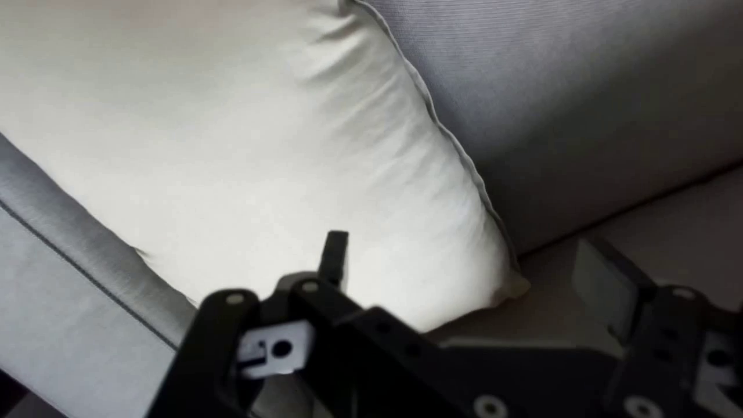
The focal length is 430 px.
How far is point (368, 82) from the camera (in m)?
0.251
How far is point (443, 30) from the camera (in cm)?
32.9
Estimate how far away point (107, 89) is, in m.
0.238
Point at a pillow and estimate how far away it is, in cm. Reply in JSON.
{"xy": [225, 119], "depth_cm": 23.9}
